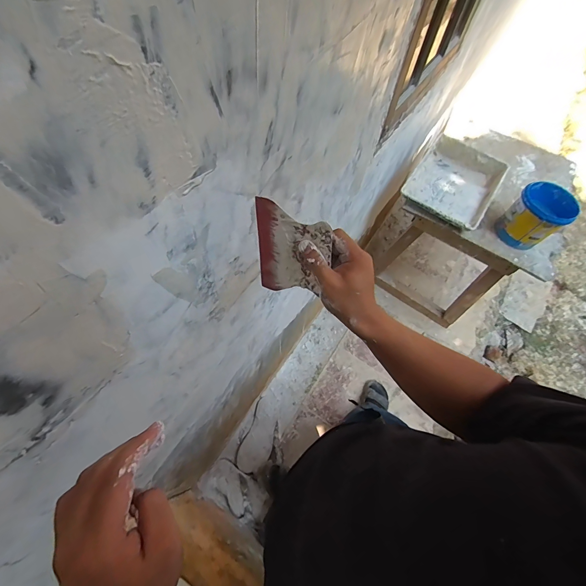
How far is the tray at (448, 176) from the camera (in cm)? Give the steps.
Edges: (418, 163), (491, 202)
Actual size ≈ 30.5 cm
Apparent size = √((491 − 418)² + (202 − 163)²) = 83 px
Focal length ≈ 300 px
Distance = focal length × actual size ÷ apparent size = 300 × 30.5 ÷ 83 = 110.2 cm
